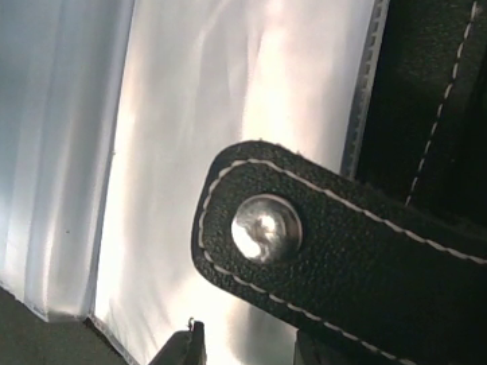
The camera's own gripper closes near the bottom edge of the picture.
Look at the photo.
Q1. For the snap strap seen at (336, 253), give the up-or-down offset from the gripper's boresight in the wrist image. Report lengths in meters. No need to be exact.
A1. 0.03 m up

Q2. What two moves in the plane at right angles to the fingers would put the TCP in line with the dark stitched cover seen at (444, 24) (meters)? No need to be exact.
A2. 0.03 m right, 0.06 m up

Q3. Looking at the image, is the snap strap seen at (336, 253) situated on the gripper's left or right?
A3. Right

